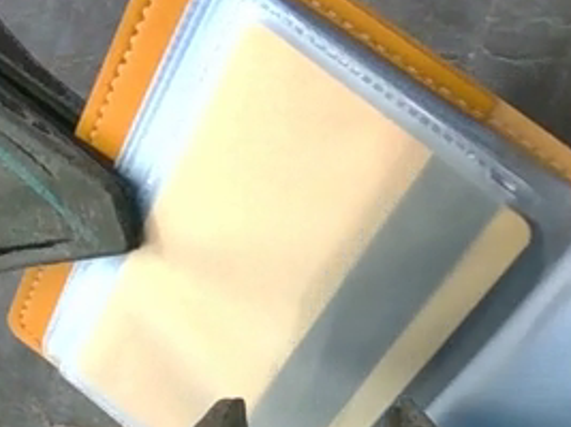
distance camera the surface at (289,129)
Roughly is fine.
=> Approximately 15 centimeters
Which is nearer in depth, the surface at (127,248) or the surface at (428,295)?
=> The surface at (428,295)
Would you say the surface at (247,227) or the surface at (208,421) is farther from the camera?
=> The surface at (247,227)
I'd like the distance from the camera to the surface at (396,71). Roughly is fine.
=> Approximately 14 centimeters
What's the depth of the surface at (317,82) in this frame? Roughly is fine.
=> Approximately 14 centimeters
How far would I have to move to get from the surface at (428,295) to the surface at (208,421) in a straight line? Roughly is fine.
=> Approximately 4 centimeters
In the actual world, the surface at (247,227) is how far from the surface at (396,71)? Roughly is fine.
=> Approximately 3 centimeters
